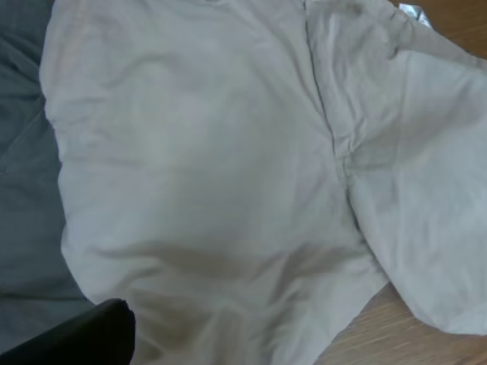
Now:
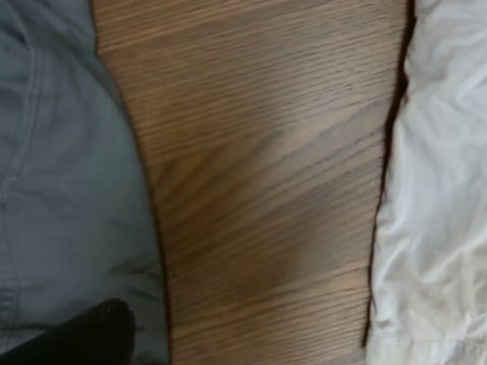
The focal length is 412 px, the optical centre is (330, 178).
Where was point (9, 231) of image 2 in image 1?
out of view
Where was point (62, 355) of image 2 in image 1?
on the gripper
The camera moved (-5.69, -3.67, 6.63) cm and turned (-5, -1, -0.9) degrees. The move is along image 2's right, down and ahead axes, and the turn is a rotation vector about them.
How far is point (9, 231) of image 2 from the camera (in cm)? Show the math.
Match in image 1: out of view, so can't triangulate
Estimated depth ≈ 27.2 cm
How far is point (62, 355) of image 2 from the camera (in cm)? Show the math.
Match in image 1: it moves with the camera, so can't triangulate
Estimated depth ≈ 7.0 cm
